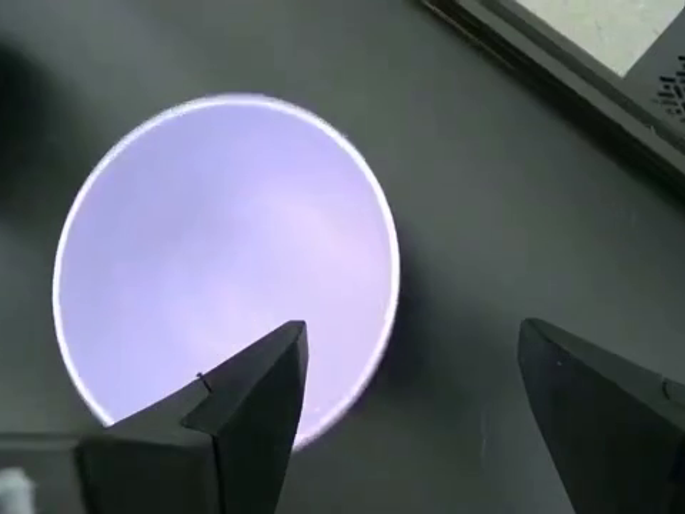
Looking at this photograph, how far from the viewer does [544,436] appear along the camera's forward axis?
9.1 cm

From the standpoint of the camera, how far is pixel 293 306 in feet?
0.837

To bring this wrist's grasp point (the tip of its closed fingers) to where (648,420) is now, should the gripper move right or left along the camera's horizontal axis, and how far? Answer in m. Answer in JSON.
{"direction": "right", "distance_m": 0.026}

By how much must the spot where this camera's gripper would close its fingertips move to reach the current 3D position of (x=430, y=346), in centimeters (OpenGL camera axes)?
(3.0, -2.8, -13.2)

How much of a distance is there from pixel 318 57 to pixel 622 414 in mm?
267

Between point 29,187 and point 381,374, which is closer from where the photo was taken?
point 381,374

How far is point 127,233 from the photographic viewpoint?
0.763ft

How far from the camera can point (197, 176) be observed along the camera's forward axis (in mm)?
235

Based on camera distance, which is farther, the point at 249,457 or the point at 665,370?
the point at 665,370

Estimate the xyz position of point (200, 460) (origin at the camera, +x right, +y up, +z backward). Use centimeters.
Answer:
(-1.7, -2.4, -5.5)

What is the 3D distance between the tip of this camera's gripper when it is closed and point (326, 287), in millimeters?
145

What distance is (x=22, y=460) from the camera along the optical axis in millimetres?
36

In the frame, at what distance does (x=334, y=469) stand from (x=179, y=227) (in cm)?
15.0

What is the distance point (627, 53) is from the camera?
0.241 metres

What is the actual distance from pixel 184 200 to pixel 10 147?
18.2 cm

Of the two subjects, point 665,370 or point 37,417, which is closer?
point 665,370

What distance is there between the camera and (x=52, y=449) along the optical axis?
3.6cm

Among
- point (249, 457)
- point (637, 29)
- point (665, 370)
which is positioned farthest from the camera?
point (637, 29)

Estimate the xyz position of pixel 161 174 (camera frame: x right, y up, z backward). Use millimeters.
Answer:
(-87, 40, -229)

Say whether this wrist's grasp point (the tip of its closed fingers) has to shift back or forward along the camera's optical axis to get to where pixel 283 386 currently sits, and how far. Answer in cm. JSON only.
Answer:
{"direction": "back", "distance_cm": 2.3}

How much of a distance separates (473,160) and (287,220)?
0.351ft

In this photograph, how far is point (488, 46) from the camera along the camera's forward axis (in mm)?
253

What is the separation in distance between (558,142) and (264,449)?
22.7 centimetres

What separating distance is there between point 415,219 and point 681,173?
131mm

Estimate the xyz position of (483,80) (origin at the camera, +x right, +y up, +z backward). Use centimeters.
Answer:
(7.9, 9.9, -25.6)

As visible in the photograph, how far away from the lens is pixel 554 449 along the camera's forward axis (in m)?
0.088

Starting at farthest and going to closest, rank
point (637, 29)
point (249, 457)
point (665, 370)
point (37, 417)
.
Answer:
point (37, 417) → point (637, 29) → point (665, 370) → point (249, 457)
